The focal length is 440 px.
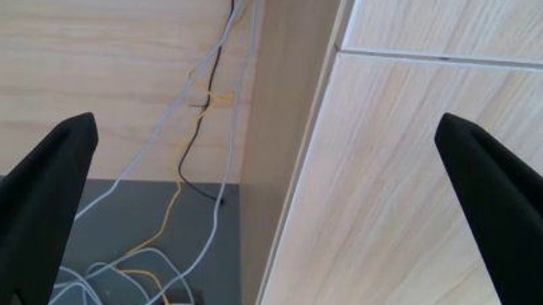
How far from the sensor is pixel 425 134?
467 mm

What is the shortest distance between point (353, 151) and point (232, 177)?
2.666 feet

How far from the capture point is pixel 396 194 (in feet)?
1.768

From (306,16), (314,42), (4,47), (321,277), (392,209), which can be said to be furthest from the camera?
(4,47)

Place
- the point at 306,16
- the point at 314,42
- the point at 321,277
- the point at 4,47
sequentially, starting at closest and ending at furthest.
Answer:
the point at 314,42 → the point at 306,16 → the point at 321,277 → the point at 4,47

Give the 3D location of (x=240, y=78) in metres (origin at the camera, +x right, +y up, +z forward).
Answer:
(-0.073, 0.159, 1.023)

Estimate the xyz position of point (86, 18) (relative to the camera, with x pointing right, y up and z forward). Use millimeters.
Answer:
(-377, 269, 903)

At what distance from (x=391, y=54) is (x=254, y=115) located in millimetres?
575

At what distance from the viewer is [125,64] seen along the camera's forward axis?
3.250 feet

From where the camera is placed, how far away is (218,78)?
102.1cm

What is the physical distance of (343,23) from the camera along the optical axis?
37.0cm

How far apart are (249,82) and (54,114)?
0.485m

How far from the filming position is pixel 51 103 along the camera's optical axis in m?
1.059

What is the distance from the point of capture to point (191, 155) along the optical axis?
47.29 inches

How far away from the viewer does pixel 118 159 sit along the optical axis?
121.0 centimetres

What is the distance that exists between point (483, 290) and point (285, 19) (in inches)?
19.69

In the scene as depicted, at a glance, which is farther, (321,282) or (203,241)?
(203,241)

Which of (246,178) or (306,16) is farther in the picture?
(246,178)

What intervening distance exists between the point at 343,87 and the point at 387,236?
26.2 cm

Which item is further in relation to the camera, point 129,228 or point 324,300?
point 129,228

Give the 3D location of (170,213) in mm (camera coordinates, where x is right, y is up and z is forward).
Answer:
(-272, -169, 1206)

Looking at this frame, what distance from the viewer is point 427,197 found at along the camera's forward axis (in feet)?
1.781

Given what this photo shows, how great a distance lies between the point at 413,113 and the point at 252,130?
586 mm
